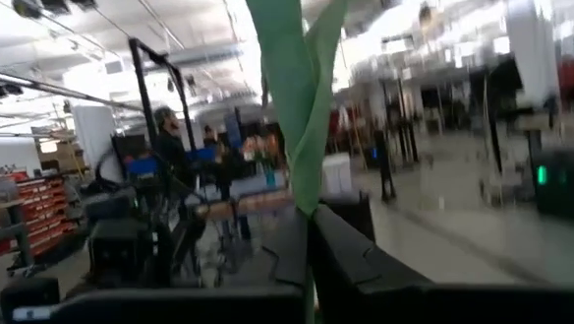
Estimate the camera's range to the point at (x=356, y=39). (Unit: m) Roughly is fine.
4.6
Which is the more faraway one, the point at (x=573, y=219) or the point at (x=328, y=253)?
point at (x=573, y=219)
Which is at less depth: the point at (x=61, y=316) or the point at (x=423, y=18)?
point at (x=61, y=316)
